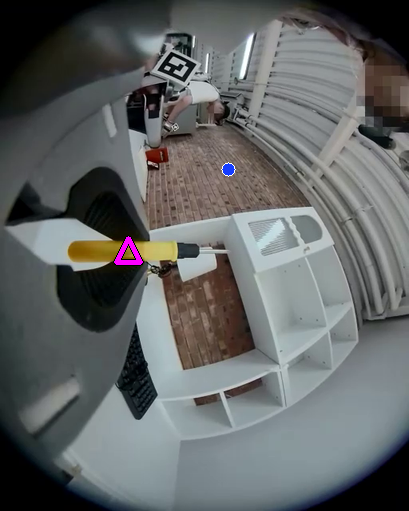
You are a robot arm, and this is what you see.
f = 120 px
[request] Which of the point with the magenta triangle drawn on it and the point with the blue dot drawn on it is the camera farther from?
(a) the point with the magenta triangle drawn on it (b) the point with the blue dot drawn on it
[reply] b
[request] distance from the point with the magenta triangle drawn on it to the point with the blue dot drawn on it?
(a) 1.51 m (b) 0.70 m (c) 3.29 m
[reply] a
